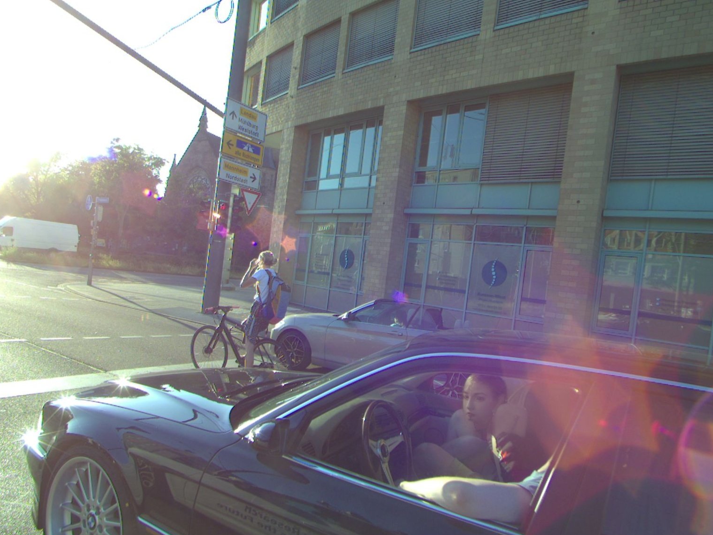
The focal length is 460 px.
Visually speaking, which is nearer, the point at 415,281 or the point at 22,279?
the point at 415,281

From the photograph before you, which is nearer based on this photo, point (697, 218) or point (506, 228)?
point (697, 218)

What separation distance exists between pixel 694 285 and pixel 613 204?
2415mm

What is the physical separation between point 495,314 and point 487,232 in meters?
3.11

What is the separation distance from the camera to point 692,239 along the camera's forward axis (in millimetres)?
11958

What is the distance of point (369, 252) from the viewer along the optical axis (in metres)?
15.0

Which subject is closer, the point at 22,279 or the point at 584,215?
the point at 584,215

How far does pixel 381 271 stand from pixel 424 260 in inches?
53.7

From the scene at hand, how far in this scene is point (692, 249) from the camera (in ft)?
43.7

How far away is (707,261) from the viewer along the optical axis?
1075cm

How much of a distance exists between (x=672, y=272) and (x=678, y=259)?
0.30 m

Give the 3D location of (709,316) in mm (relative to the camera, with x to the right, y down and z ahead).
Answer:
(7623, 1029, 10646)

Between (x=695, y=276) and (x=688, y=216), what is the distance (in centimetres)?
127

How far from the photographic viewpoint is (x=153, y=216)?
198ft

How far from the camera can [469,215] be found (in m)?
13.5

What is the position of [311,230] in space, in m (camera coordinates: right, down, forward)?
(-1.88, -1.48, 19.04)

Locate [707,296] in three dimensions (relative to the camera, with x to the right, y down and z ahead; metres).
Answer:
(7.60, 0.62, 10.69)

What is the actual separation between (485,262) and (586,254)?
2754 millimetres

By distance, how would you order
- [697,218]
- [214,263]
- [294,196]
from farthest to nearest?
1. [214,263]
2. [294,196]
3. [697,218]

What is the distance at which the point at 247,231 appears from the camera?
61141 mm

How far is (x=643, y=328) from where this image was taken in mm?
11267

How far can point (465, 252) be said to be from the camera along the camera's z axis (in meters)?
13.8

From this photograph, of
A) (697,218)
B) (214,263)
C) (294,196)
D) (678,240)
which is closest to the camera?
(697,218)
